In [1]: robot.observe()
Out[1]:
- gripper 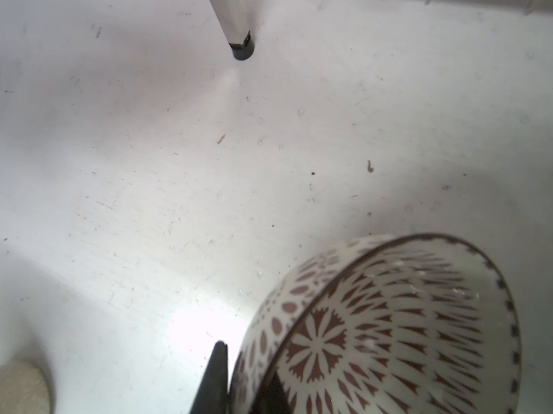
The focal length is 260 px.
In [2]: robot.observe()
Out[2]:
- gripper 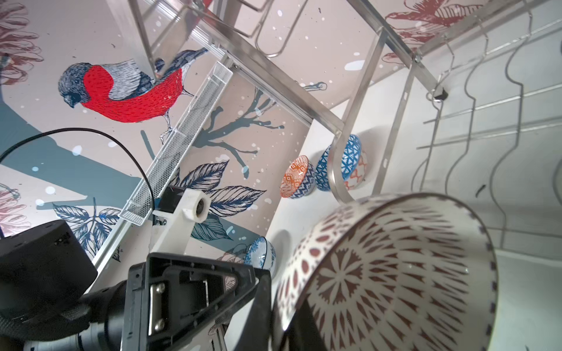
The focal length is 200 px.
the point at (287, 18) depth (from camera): 502 millimetres
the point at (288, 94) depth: 204 millimetres
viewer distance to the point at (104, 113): 530 millimetres
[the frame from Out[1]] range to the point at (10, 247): 198 millimetres
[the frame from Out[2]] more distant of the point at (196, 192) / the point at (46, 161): The point at (46, 161)
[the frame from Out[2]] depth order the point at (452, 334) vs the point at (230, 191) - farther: The point at (230, 191)
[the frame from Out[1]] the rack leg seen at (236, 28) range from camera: 158 millimetres
